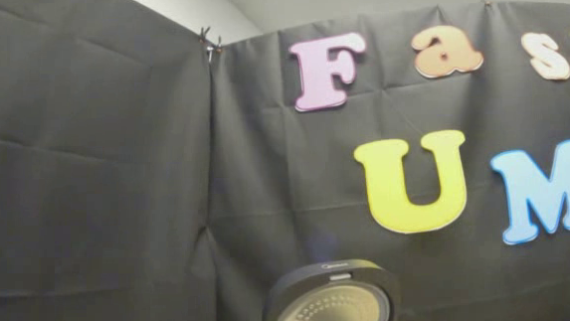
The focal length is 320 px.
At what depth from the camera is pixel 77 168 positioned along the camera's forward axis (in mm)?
760

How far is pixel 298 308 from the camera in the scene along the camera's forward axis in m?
0.467

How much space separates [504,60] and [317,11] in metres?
2.791

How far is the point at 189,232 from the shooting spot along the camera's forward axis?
105.3 centimetres

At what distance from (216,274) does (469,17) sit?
1.593m

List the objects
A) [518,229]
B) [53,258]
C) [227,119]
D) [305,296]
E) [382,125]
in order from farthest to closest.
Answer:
[227,119] → [382,125] → [518,229] → [53,258] → [305,296]

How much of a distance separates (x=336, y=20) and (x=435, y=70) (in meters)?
0.560

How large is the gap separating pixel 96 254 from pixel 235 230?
51.8 cm

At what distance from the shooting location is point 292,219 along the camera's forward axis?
3.487 feet

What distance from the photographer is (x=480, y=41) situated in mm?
1012

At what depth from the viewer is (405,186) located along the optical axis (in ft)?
3.127

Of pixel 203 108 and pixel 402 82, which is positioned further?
pixel 203 108

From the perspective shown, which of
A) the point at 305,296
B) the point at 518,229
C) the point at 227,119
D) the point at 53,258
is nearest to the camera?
the point at 305,296

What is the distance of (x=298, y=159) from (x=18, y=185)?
0.906 meters

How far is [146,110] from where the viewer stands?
1.058 m

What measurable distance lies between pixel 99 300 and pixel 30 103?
644 mm

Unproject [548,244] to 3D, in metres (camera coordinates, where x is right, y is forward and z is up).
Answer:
(0.809, 0.691, -0.286)

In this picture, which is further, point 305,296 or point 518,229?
point 518,229

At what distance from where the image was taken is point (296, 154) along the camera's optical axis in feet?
3.754

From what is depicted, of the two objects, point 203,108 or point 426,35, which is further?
point 203,108

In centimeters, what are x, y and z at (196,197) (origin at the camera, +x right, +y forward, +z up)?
(-33.0, 114.0, -15.4)

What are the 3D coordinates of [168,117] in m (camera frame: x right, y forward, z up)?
(-0.443, 1.142, 0.187)

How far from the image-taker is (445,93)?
1003 mm
